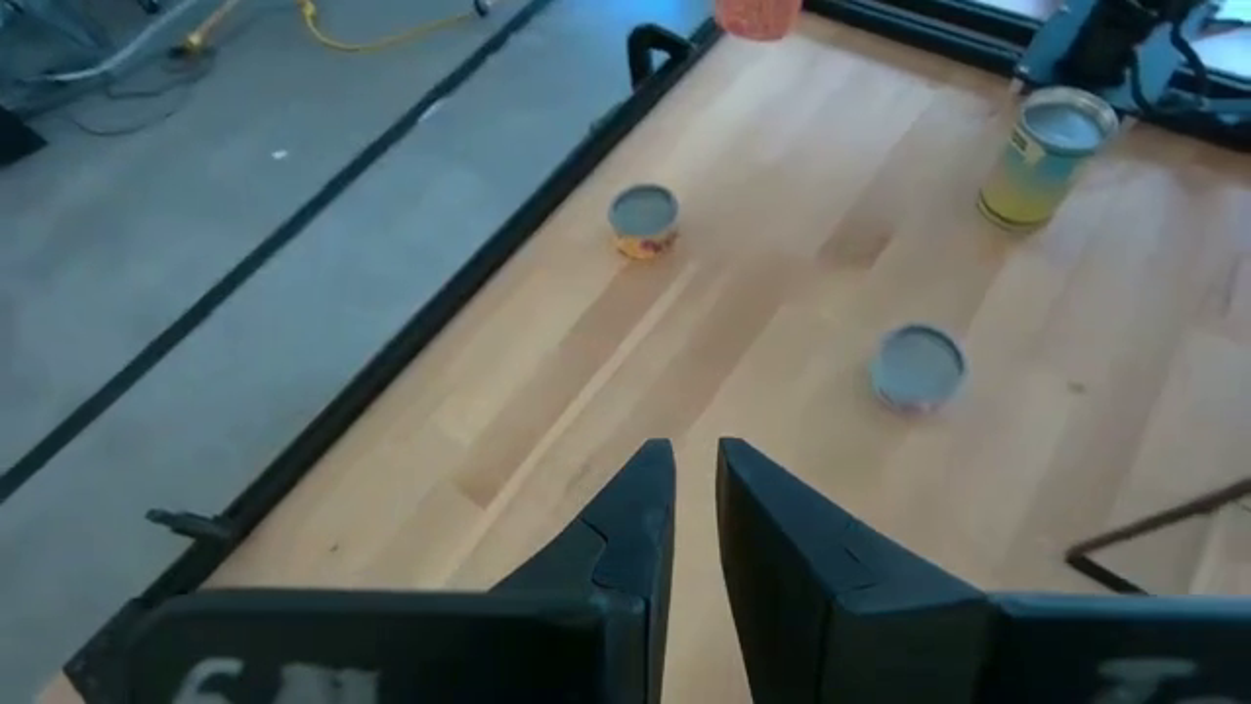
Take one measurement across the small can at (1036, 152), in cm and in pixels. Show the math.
Physical size ≈ 6.4 cm
Opposite edges: (1010, 133), (1074, 181)
Size in the image = √((1074 − 1010)² + (181 − 133)²) = 80 px
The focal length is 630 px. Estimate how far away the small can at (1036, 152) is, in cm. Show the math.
Distance = focal length × physical size / size in the image = 630 × 6.4 / 80 = 50.4 cm
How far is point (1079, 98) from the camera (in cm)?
49.8
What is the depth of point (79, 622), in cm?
136.2
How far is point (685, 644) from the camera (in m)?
0.438
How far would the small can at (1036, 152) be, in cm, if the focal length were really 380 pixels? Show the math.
Distance = focal length × physical size / size in the image = 380 × 6.4 / 80 = 30.4 cm
